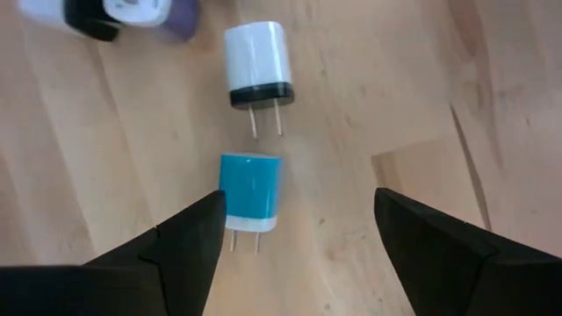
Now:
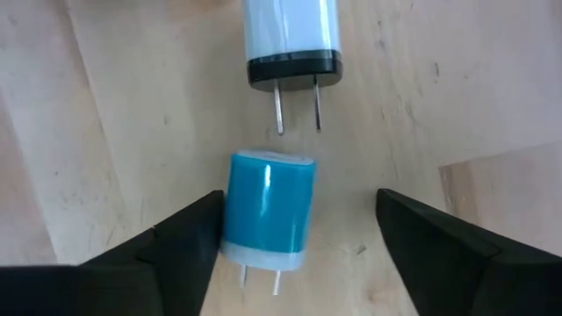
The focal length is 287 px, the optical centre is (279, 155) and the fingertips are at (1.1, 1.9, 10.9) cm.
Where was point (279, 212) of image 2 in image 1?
[257, 190]
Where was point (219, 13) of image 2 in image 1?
[209, 56]
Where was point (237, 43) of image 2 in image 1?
[221, 78]
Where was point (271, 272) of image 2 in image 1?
[252, 233]
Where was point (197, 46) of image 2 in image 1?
[194, 80]
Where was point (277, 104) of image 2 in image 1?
[252, 119]
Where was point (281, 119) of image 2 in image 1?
[255, 129]
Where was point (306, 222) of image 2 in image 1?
[275, 196]
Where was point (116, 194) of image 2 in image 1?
[139, 192]
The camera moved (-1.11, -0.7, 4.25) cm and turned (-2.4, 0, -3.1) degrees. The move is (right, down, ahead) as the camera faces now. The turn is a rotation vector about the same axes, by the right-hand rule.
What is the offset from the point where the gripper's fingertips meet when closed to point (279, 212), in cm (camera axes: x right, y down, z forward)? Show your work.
In image 1: (257, 190)
Lens distortion: small
Without the rotation = (257, 190) rotated by (2.4, 0, 3.1) degrees = (256, 177)
Shift in y = 177 − 212 = -35 px
Pixels from centre = 177 − 155 = 22 px
Depth = (focal length × move down − pixels from centre × move ahead) ÷ shift = (287 × (-0.7) − 22 × 4.25) ÷ (-35) = (-200.9 − 93.5) ÷ (-35) = -294.4 ÷ (-35) = 8.4 cm
Right of the camera = (x − centre x) × depth ÷ focal length = (279 − 279) × 8.4 ÷ 287 = 0.0 cm
Down from the camera = (y − centre y) × depth ÷ focal length = (212 − 155) × 8.4 ÷ 287 = 1.7 cm
From the fingertips = (right, down, depth) − fingertips = (0.0, 1.7, 8.4) − (1.1, 1.9, 10.9) = (-1.1, -0.2, -2.5) cm
Would the fingertips close on that exact spot? maybe
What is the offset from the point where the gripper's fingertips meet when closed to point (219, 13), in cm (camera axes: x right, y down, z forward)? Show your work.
In image 1: (209, 56)
Lens distortion: small
Without the rotation = (209, 56) rotated by (2.4, 0, 3.1) degrees = (214, 39)
Shift in y = 39 − 13 = 26 px
Pixels from centre = 39 − 155 = -116 px
Depth = (focal length × move down − pixels from centre × move ahead) ÷ shift = (287 × (-0.7) − (-116) × 4.25) ÷ 26 = (-200.9 − (-493)) ÷ 26 = 292.1 ÷ 26 = 11.2 cm
Right of the camera = (x − centre x) × depth ÷ focal length = (219 − 279) × 11.2 ÷ 287 = -2.3 cm
Down from the camera = (y − centre y) × depth ÷ focal length = (13 − 155) × 11.2 ÷ 287 = -5.5 cm
From the fingertips = (right, down, depth) − fingertips = (-2.3, -5.5, 11.2) − (1.1, 1.9, 10.9) = (-3.4, -7.4, 0.3) cm
Would the fingertips close on that exact spot? no
